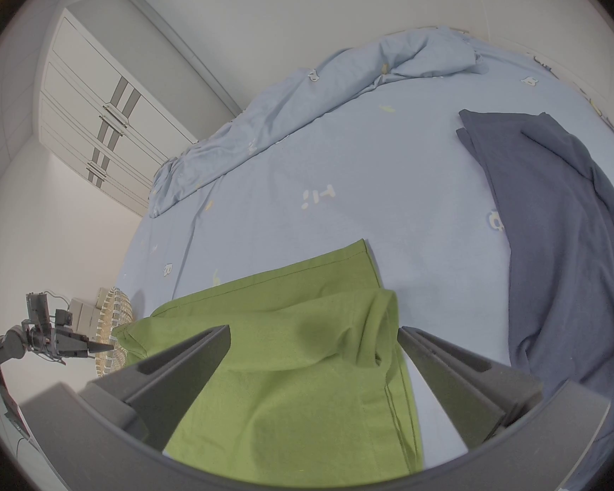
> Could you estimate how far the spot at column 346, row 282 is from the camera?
171 mm
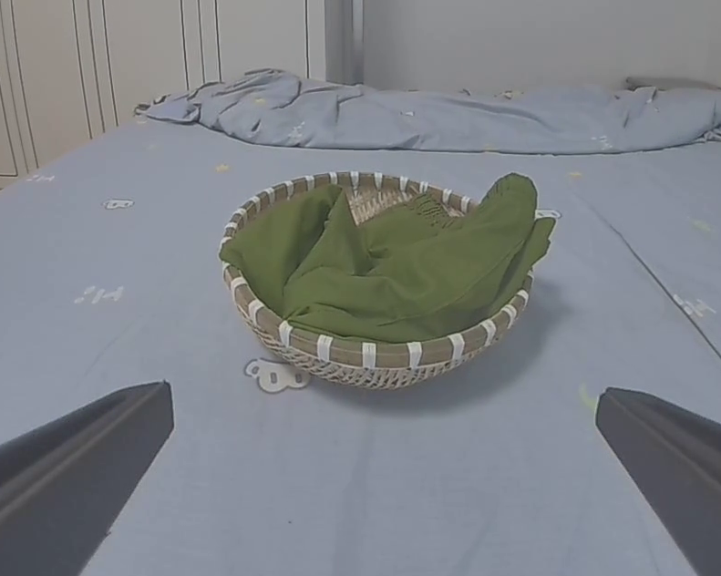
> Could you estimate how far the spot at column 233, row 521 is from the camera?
285 mm
